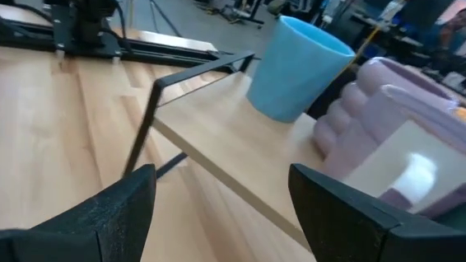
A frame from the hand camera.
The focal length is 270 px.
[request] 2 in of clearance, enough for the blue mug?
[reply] No.
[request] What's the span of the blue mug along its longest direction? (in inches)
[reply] 4.8 in.
